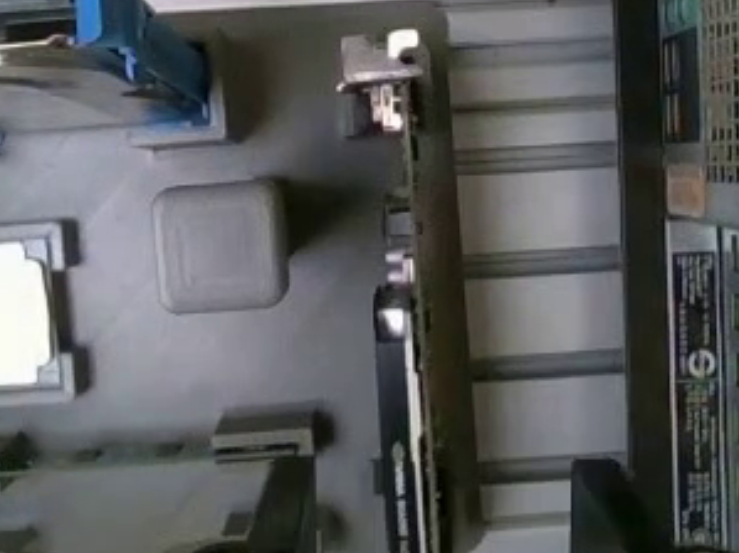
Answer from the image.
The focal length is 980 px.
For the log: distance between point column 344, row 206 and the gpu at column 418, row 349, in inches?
roughly 3.5 inches
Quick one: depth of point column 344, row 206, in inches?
roughly 14.3 inches
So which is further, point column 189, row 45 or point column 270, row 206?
point column 189, row 45
